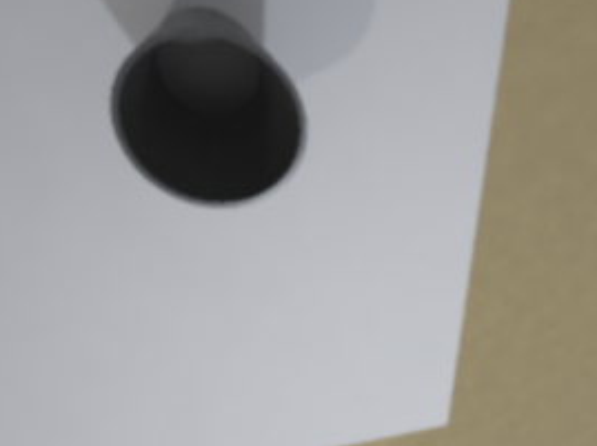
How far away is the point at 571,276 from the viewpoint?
1642mm

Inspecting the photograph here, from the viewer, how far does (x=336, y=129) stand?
15.69 inches

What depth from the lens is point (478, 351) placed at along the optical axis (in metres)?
1.762

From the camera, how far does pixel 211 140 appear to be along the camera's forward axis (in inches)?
14.17

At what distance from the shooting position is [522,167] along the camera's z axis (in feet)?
4.690

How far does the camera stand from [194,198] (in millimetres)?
314

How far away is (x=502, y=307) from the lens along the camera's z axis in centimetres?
167.3

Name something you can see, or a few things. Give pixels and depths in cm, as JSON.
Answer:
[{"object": "cup", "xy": [207, 112], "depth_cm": 38.3}]
